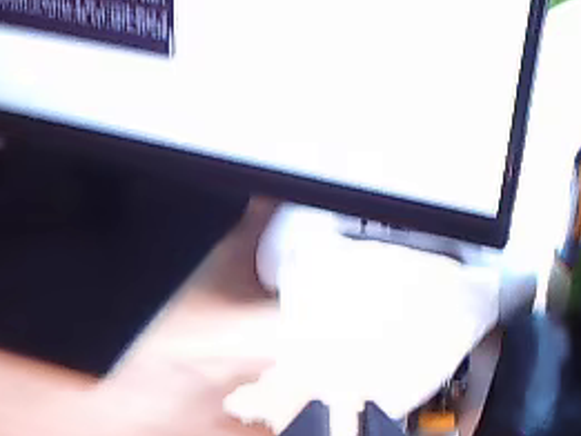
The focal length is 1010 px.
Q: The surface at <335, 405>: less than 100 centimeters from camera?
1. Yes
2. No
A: 1.
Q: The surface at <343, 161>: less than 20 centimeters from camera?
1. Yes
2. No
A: 2.
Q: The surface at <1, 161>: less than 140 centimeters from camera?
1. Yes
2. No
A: 1.
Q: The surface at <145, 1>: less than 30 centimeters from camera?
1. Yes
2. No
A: 2.
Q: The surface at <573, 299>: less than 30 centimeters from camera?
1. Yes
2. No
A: 2.
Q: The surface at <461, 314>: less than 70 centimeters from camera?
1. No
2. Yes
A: 2.
